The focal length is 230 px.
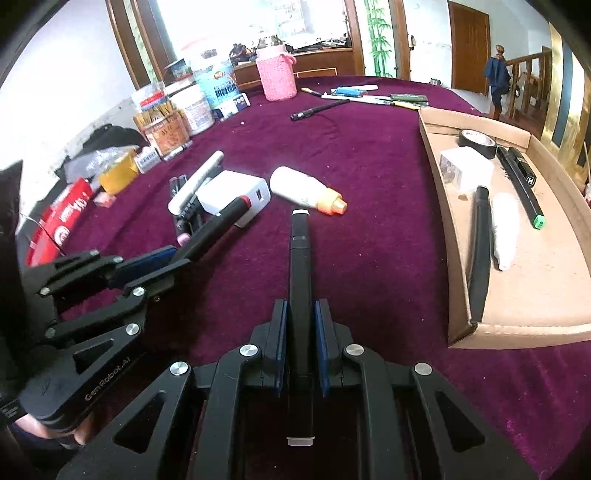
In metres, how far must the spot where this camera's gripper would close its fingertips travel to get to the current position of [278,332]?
0.04

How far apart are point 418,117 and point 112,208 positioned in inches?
22.57

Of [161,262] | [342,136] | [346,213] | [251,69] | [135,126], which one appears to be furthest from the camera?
[135,126]

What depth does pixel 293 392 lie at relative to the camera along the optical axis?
0.09 metres

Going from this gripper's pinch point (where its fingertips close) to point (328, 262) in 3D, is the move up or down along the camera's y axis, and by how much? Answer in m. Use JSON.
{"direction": "up", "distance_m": 0.027}

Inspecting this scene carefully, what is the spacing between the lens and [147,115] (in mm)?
310

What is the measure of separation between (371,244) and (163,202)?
0.878 ft

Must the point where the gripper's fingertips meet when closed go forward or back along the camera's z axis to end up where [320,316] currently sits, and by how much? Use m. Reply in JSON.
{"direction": "back", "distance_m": 0.025}

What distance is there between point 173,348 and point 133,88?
6.370 feet

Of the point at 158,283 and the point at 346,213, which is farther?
the point at 346,213

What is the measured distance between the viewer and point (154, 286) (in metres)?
0.12

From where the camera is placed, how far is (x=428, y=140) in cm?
18.5

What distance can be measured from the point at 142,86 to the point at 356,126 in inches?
69.21

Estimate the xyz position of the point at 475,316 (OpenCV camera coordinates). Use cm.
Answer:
(10.5, 3.9, 9.8)

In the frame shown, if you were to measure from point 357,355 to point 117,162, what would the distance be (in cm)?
52.8

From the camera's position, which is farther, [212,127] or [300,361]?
[212,127]

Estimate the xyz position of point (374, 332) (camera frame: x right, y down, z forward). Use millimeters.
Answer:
(47, 50, 125)

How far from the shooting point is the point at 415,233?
16.3cm

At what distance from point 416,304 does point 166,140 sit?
47.5 cm

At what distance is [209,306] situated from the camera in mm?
157

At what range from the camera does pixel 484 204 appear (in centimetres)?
14.3

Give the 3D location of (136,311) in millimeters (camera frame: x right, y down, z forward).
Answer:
(-85, 33, 95)

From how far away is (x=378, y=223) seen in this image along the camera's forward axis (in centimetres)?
17.7

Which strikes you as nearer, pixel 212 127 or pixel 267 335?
pixel 267 335

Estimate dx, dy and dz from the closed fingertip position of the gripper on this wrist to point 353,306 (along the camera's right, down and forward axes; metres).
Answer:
(0.035, 0.000, 0.009)

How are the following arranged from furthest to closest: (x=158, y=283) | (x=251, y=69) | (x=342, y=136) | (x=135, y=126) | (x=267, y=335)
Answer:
(x=135, y=126) > (x=251, y=69) > (x=342, y=136) > (x=158, y=283) > (x=267, y=335)

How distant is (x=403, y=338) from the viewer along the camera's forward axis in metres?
0.12
